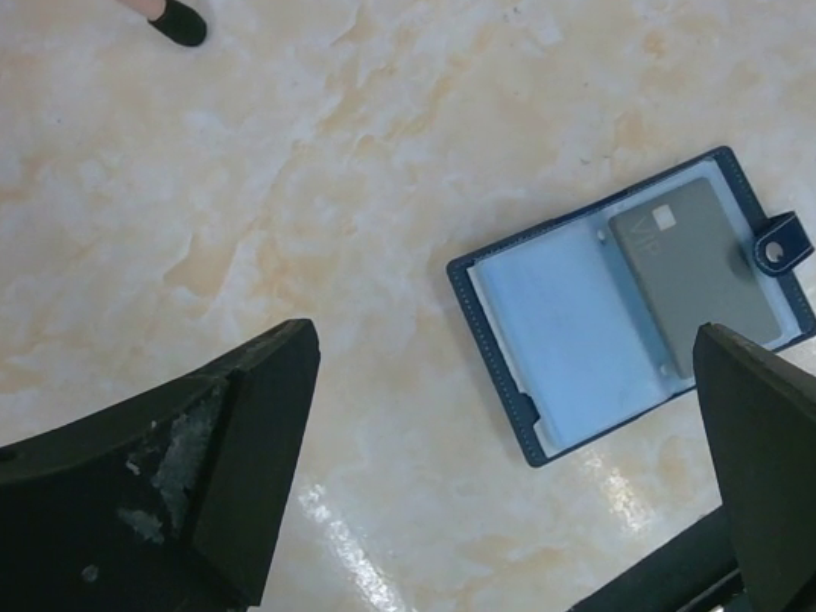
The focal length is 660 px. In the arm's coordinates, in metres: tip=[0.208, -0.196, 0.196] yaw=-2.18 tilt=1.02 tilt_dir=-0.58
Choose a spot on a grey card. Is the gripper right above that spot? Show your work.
Grey card: at (687, 280)
Spot straight below the gripper: (513, 347)
Offset right in the image ≈ 0.083 m
Offset up in the image ≈ 0.033 m
Image right, in the arm's axes = (cos(yaw), sin(yaw)) = (cos(-2.18), sin(-2.18)) = (-0.572, -0.820)
Image up, in the arm's axes = (-sin(yaw), cos(yaw)) = (0.820, -0.572)
Move = offset right × image right + offset up × image up = 0.083 × (-0.572, -0.820) + 0.033 × (0.820, -0.572) = (-0.020, -0.087) m
Goal = tip + move = (0.208, -0.196) + (-0.020, -0.087) = (0.188, -0.283) m
Distance to move = √((-0.020)² + (-0.087)²) = 0.089 m
Lined up (within 0.02 m)? 0.089 ≥ 0.02, so no
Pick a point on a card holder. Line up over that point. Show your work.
Card holder: at (559, 350)
Spot straight below the gripper: (513, 347)
Offset right in the image ≈ 0.021 m
Offset up in the image ≈ -0.001 m
Image right, in the arm's axes = (cos(yaw), sin(yaw)) = (cos(-2.18), sin(-2.18)) = (-0.572, -0.820)
Image up, in the arm's axes = (-sin(yaw), cos(yaw)) = (0.820, -0.572)
Move = offset right × image right + offset up × image up = 0.021 × (-0.572, -0.820) + (-0.001) × (0.820, -0.572) = (-0.013, -0.017) m
Goal = tip + move = (0.208, -0.196) + (-0.013, -0.017) = (0.195, -0.213) m
Distance to move = √((-0.013)² + (-0.017)²) = 0.021 m
Lined up already (within 0.02 m)? 0.021 ≥ 0.02, so no
